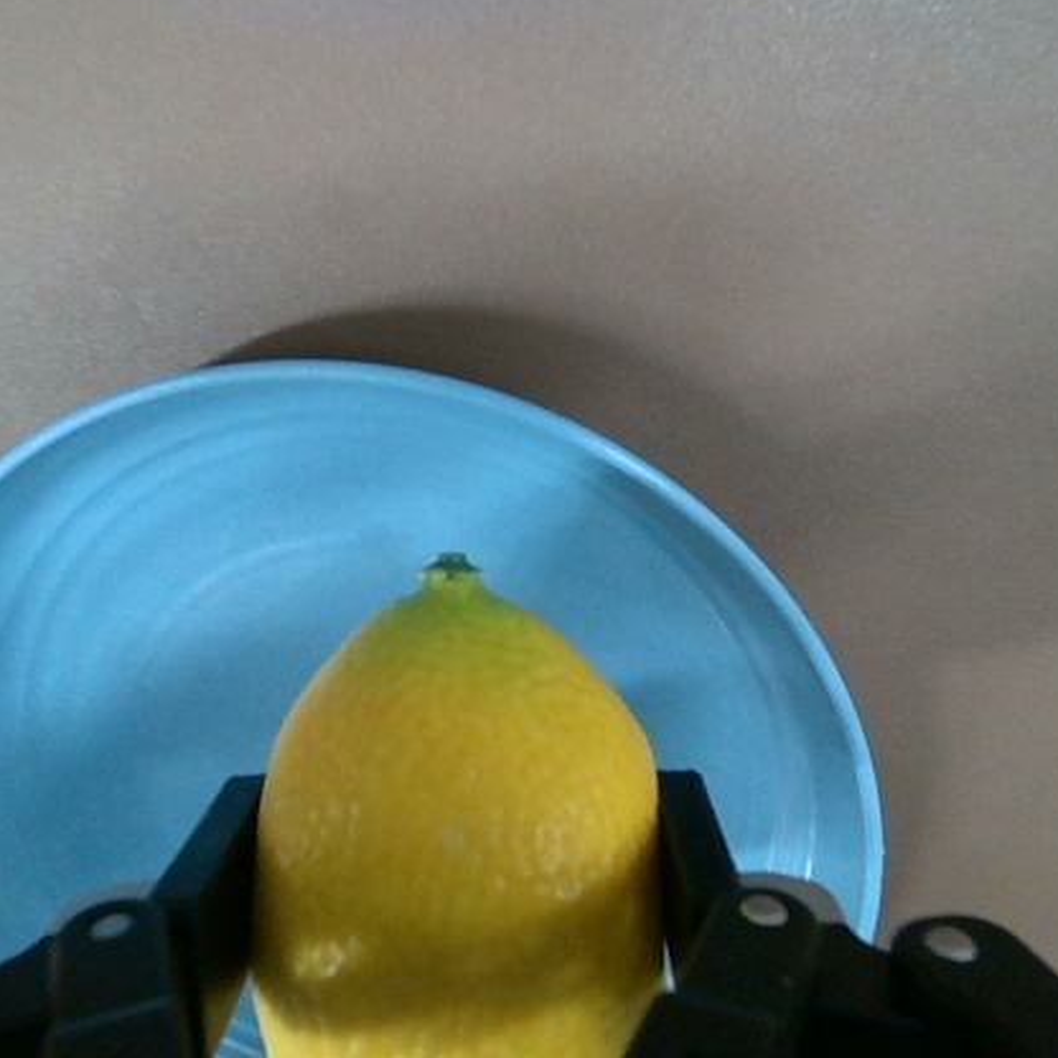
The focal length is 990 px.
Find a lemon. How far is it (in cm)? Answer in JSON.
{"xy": [453, 832], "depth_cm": 12.8}
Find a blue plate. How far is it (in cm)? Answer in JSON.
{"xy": [95, 604], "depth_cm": 21.1}
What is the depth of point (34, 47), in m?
0.18
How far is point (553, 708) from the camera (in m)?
0.14
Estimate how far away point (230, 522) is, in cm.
20.1
